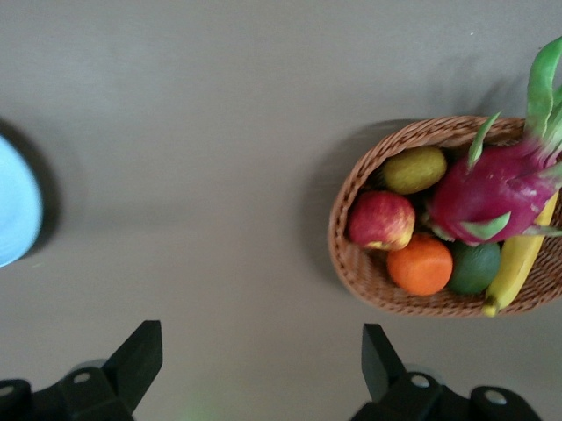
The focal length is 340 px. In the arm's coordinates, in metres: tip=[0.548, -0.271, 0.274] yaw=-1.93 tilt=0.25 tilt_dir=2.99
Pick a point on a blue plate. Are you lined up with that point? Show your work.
Blue plate: at (20, 193)
Going straight down, the gripper lands at: (263, 193)
Gap right in the image ≈ -0.288 m
Gap up in the image ≈ 0.010 m
Image right, in the arm's axes = (cos(yaw), sin(yaw)) = (cos(-1.93), sin(-1.93)) = (-0.352, -0.936)
Image up, in the arm's axes = (-sin(yaw), cos(yaw)) = (0.936, -0.352)
Move = gap right × image right + gap up × image up = -0.288 × (-0.352, -0.936) + 0.010 × (0.936, -0.352) = (0.111, 0.266) m
Target = tip + move = (0.548, -0.271) + (0.111, 0.266) = (0.659, -0.005) m
Distance to move = √(0.111² + 0.266²) = 0.288 m
Lined up (within 0.02 m)? 0.288 ≥ 0.02, so no
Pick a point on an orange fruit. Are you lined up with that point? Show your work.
Orange fruit: at (420, 267)
Going straight down, the gripper lands at: (263, 193)
Gap right in the image ≈ 0.176 m
Gap up in the image ≈ -0.074 m
Image right, in the arm's axes = (cos(yaw), sin(yaw)) = (cos(-1.93), sin(-1.93)) = (-0.352, -0.936)
Image up, in the arm's axes = (-sin(yaw), cos(yaw)) = (0.936, -0.352)
Move = gap right × image right + gap up × image up = 0.176 × (-0.352, -0.936) + (-0.074) × (0.936, -0.352) = (-0.131, -0.139) m
Target = tip + move = (0.548, -0.271) + (-0.131, -0.139) = (0.417, -0.410) m
Distance to move = √((-0.131)² + (-0.139)²) = 0.191 m
Lined up (within 0.02 m)? 0.191 ≥ 0.02, so no
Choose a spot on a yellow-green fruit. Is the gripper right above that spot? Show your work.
Yellow-green fruit: at (416, 168)
Going straight down, the gripper lands at: (263, 193)
Gap right in the image ≈ 0.160 m
Gap up in the image ≈ 0.041 m
Image right, in the arm's axes = (cos(yaw), sin(yaw)) = (cos(-1.93), sin(-1.93)) = (-0.352, -0.936)
Image up, in the arm's axes = (-sin(yaw), cos(yaw)) = (0.936, -0.352)
Move = gap right × image right + gap up × image up = 0.160 × (-0.352, -0.936) + 0.041 × (0.936, -0.352) = (-0.018, -0.164) m
Target = tip + move = (0.548, -0.271) + (-0.018, -0.164) = (0.530, -0.435) m
Distance to move = √((-0.018)² + (-0.164)²) = 0.165 m
Lined up (within 0.02 m)? 0.165 ≥ 0.02, so no
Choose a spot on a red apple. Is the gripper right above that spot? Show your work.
Red apple: at (381, 219)
Going straight down, the gripper lands at: (263, 193)
Gap right in the image ≈ 0.124 m
Gap up in the image ≈ -0.011 m
Image right, in the arm's axes = (cos(yaw), sin(yaw)) = (cos(-1.93), sin(-1.93)) = (-0.352, -0.936)
Image up, in the arm's axes = (-sin(yaw), cos(yaw)) = (0.936, -0.352)
Move = gap right × image right + gap up × image up = 0.124 × (-0.352, -0.936) + (-0.011) × (0.936, -0.352) = (-0.054, -0.112) m
Target = tip + move = (0.548, -0.271) + (-0.054, -0.112) = (0.494, -0.383) m
Distance to move = √((-0.054)² + (-0.112)²) = 0.124 m
Lined up (within 0.02 m)? 0.124 ≥ 0.02, so no
